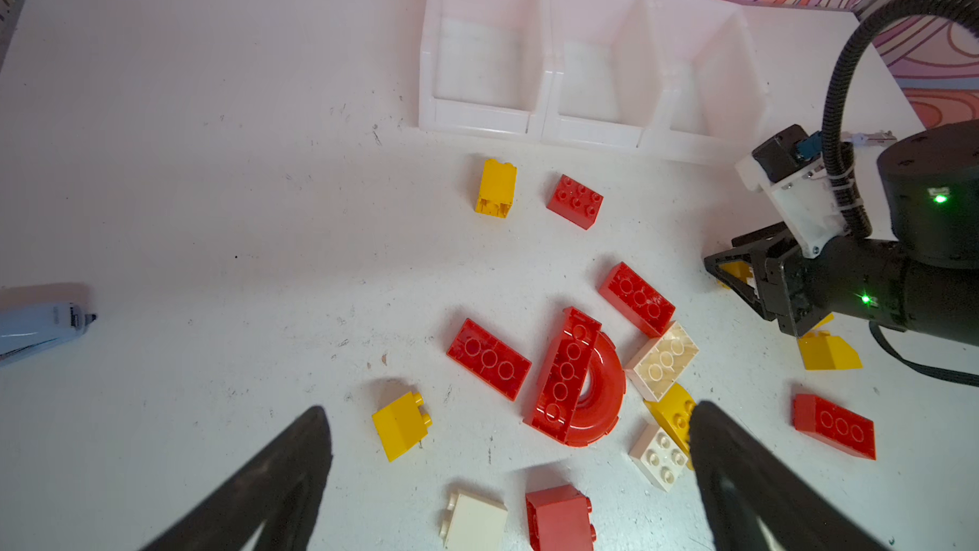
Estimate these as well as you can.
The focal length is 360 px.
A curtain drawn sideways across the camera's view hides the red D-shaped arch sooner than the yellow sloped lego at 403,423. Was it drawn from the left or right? right
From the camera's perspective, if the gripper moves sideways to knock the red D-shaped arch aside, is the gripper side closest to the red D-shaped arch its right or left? right
